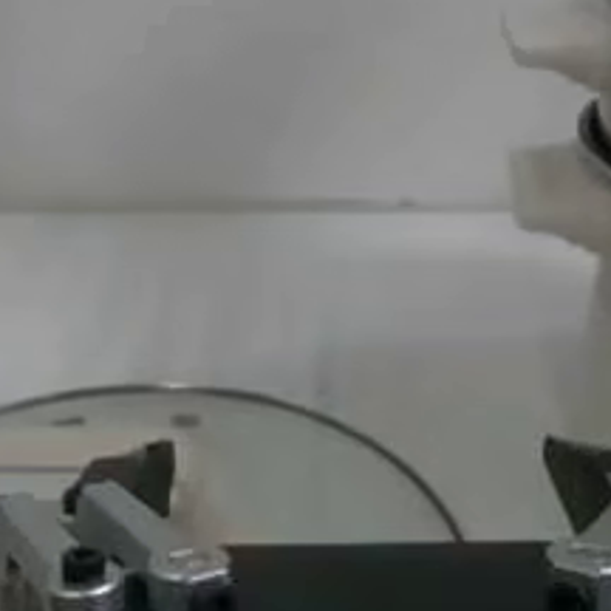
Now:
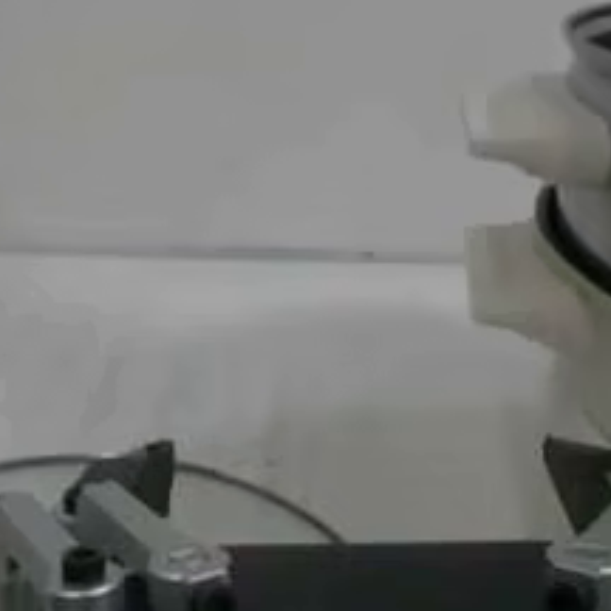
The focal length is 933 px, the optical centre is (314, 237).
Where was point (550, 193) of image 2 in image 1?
[592, 112]
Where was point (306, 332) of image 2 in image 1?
[351, 273]
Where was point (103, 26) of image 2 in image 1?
out of view
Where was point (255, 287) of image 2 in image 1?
[299, 234]
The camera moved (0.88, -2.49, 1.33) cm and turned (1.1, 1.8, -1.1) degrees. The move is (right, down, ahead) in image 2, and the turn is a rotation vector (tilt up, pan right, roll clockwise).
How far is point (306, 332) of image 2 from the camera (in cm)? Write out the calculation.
In image 1: (351, 273)
Lens distortion: small
Without the rotation = (351, 273) rotated by (-1.1, -1.8, 1.1) degrees = (321, 291)
Parallax in y = 291 - 332 = -41 px
Pixels from centre = 291 - 237 = 54 px
Depth = (focal length * move down - pixels from centre * move ahead) / parallax = (933 * (-2.49) - 54 * 1.33) / (-41) = (-2323.17 - 71.82) / (-41) = -2394.99 / (-41) = 58.4 cm
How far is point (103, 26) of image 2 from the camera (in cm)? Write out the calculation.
In image 1: out of view, so can't triangulate
Depth: about 64.4 cm
